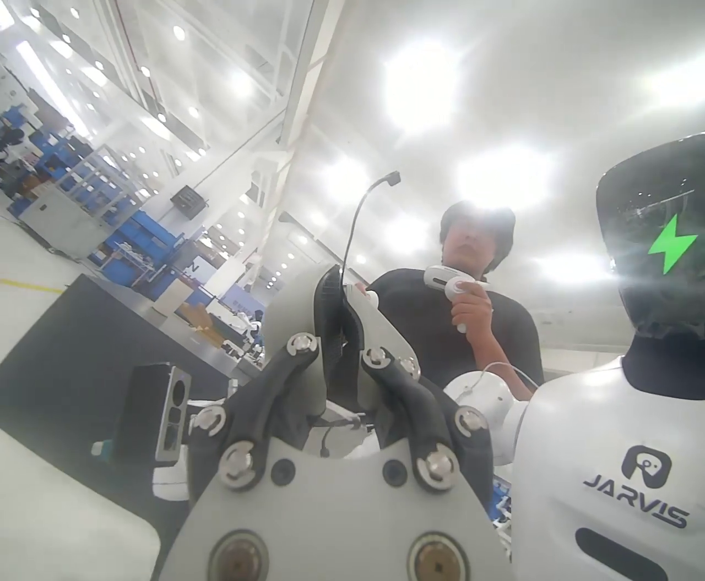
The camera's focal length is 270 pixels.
Operator: Does pixel (554,158) appear closer to the camera than pixel (305,147) in this picture? Format: JSON
Robot: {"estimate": true}
Operator: Pixel (175,112) and pixel (564,204): which is further from the camera? Format: JSON
Robot: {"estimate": "pixel (175,112)"}
Operator: How much distance separates the camera from pixel (597,297)? Report lengths in m. Format: JSON
Robot: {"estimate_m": 4.34}
Operator: Calculate the distance from pixel (564,204) to pixel (175,112). Report lengths in m. Format: JSON
Robot: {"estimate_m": 7.57}
Operator: what's the real distance pixel (597,297) to pixel (96,49)
Report lengths in m. Format: JSON
Robot: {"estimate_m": 10.02}
Operator: Find the depth of pixel (96,49). Report lengths in m. Format: JSON
Robot: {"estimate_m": 4.19}
